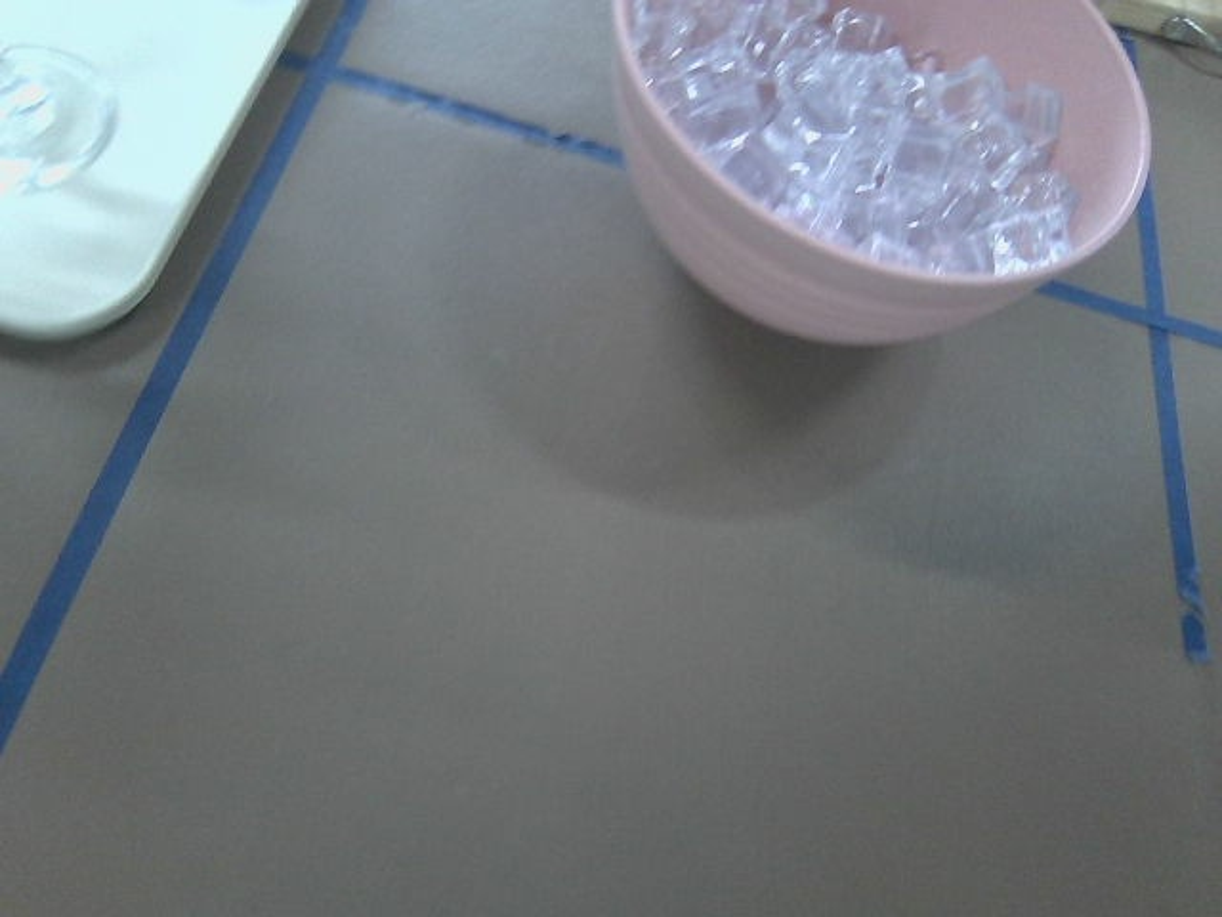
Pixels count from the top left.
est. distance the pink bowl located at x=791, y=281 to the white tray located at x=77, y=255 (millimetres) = 257
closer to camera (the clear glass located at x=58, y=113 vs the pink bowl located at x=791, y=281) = pink bowl
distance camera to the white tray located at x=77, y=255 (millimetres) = 323
